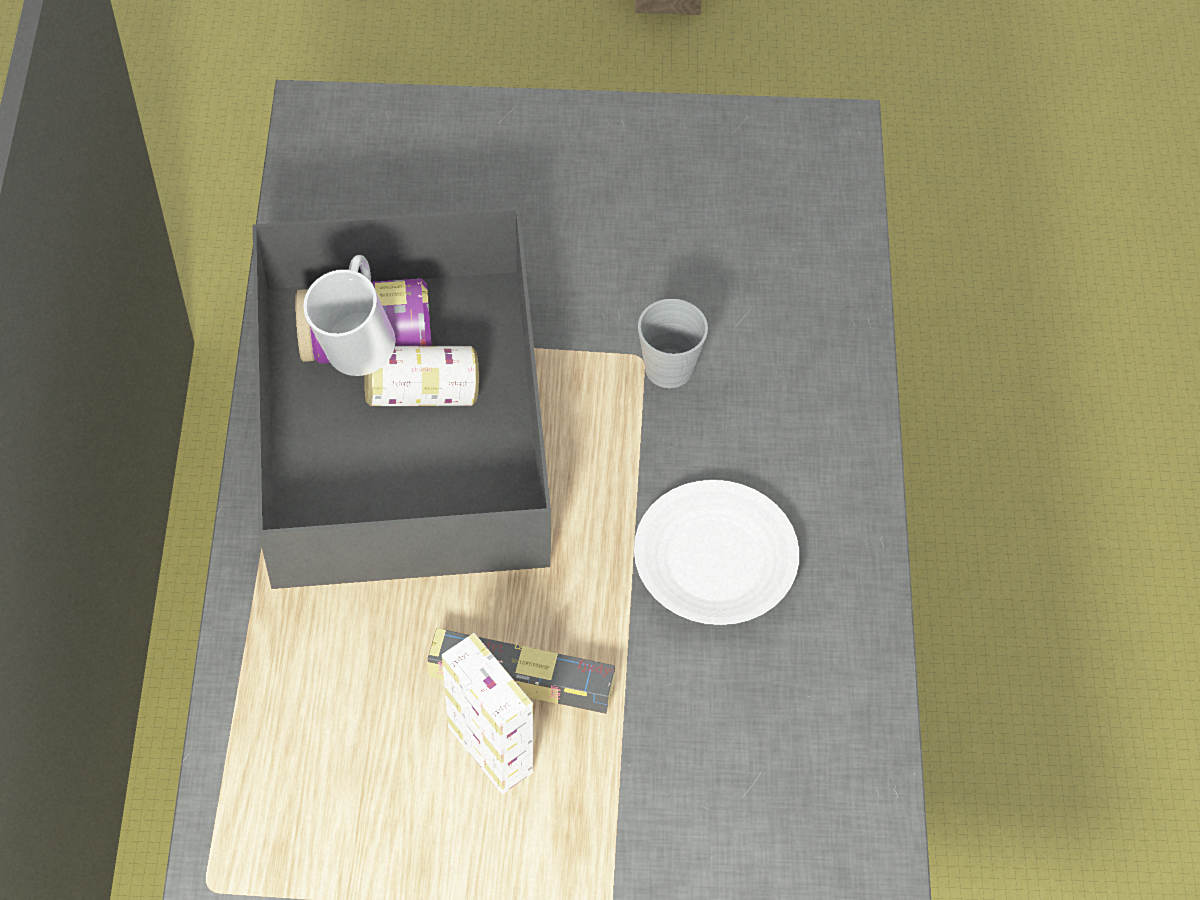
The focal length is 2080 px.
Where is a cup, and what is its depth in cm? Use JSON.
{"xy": [671, 341], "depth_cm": 239.1}
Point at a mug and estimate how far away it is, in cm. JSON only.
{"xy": [345, 313], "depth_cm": 230.1}
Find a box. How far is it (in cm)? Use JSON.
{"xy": [539, 672], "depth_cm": 213.6}
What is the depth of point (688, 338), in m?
2.375
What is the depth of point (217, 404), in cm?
306.9
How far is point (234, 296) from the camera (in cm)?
317.3
